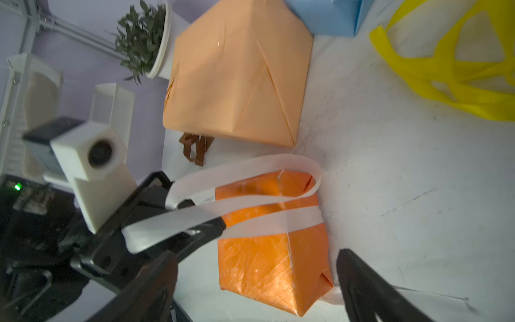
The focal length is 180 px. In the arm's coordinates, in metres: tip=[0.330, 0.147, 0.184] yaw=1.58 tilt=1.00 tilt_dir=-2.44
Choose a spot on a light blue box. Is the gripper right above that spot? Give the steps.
Light blue box: pixel (330, 17)
Going straight down, the gripper lands at: (357, 230)
Offset right in the picture: about 0.014 m (measured in the arm's xy plane; from this camera angle, the point appears left of the landing spot)
Offset up in the picture: about 0.234 m
Picture right, in the arm's axes = (cos(yaw), sin(yaw)) = (cos(1.58), sin(1.58)) = (-0.009, 1.000)
Picture up, in the arm's axes = (-sin(yaw), cos(yaw)) = (-1.000, -0.009)
Move = offset right * picture right + offset up * picture up = 0.014 * (-0.009, 1.000) + 0.234 * (-1.000, -0.009) = (-0.234, 0.012) m
New position = tip + move = (0.330, 0.147) + (-0.234, 0.012) = (0.096, 0.159) m
Distance to move = sqrt((-0.234)^2 + 0.012^2) = 0.234 m
Lined up (within 0.02 m)? 0.234 >= 0.02, so no
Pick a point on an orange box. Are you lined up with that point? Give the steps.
Orange box: pixel (242, 52)
Going straight down, the gripper lands at: (357, 230)
Offset right in the picture: about -0.052 m
Offset up in the picture: about 0.175 m
Picture right, in the arm's axes = (cos(yaw), sin(yaw)) = (cos(1.58), sin(1.58)) = (-0.009, 1.000)
Picture up, in the arm's axes = (-sin(yaw), cos(yaw)) = (-1.000, -0.009)
Move = offset right * picture right + offset up * picture up = -0.052 * (-0.009, 1.000) + 0.175 * (-1.000, -0.009) = (-0.175, -0.054) m
New position = tip + move = (0.330, 0.147) + (-0.175, -0.054) = (0.155, 0.093) m
Distance to move = sqrt((-0.175)^2 + (-0.054)^2) = 0.183 m
Lined up (within 0.02 m)? 0.183 >= 0.02, so no
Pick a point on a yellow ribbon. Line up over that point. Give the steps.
Yellow ribbon: pixel (440, 64)
Going straight down, the gripper lands at: (357, 230)
Offset right in the picture: about 0.095 m
Offset up in the picture: about 0.151 m
Picture right, in the arm's axes = (cos(yaw), sin(yaw)) = (cos(1.58), sin(1.58)) = (-0.009, 1.000)
Picture up, in the arm's axes = (-sin(yaw), cos(yaw)) = (-1.000, -0.009)
Move = offset right * picture right + offset up * picture up = 0.095 * (-0.009, 1.000) + 0.151 * (-1.000, -0.009) = (-0.152, 0.094) m
New position = tip + move = (0.330, 0.147) + (-0.152, 0.094) = (0.178, 0.241) m
Distance to move = sqrt((-0.152)^2 + 0.094^2) = 0.179 m
Lined up before the move (within 0.02 m)? 0.179 >= 0.02, so no
